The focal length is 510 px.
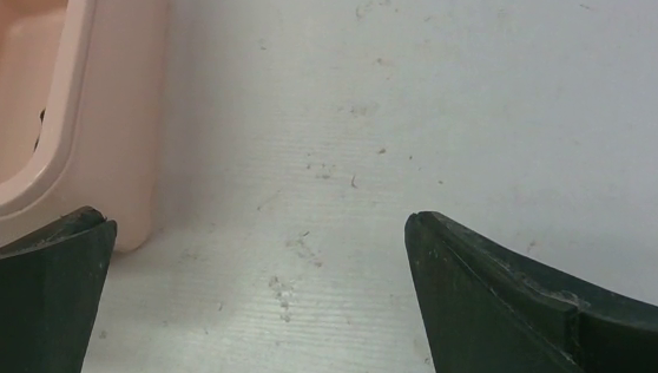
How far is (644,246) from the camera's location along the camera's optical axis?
302mm

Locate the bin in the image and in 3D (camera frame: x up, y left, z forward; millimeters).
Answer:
[126,109], at (48, 126, 303)

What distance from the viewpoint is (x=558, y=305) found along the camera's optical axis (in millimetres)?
83

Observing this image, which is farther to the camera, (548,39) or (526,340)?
(548,39)

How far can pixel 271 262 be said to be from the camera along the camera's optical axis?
0.33 m

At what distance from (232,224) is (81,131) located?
0.421 feet

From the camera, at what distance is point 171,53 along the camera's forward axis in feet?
1.33

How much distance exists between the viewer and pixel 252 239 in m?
0.33

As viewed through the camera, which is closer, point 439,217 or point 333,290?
point 439,217

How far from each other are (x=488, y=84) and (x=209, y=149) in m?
0.20

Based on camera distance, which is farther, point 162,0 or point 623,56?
point 162,0

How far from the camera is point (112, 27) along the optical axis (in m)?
0.28

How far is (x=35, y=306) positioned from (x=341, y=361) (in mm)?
224

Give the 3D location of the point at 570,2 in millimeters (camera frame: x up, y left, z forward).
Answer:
(128, -167, 369)

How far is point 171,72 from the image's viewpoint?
1.308ft

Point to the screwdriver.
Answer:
(40, 120)

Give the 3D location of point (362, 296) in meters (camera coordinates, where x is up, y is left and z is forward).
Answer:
(-0.065, -0.019, 0.311)

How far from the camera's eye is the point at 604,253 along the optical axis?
0.30 meters

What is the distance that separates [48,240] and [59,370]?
29mm
